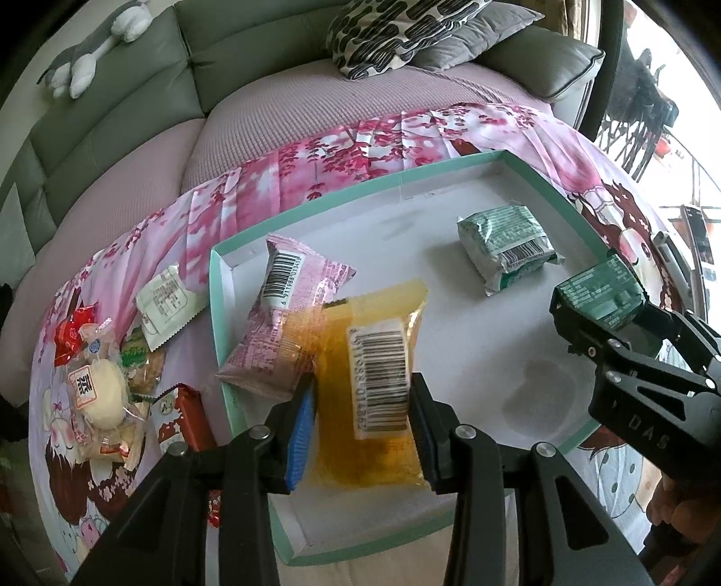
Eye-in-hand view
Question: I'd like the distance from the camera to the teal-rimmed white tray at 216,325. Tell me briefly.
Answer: Approximately 17.0cm.

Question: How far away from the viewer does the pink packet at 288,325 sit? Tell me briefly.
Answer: Approximately 14.7cm.

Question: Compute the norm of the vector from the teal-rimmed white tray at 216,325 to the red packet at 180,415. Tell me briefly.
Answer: Roughly 6.9cm.

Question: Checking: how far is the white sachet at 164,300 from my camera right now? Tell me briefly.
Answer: It's 19.3cm away.

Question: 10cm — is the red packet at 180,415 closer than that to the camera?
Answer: No

